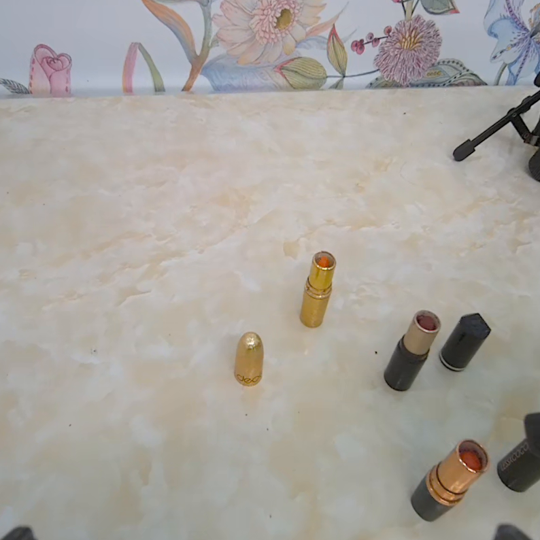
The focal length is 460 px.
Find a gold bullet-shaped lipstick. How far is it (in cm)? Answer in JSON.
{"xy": [324, 261], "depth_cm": 31.3}
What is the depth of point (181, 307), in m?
0.345
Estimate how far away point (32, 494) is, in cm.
25.5
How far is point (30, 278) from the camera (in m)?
0.350
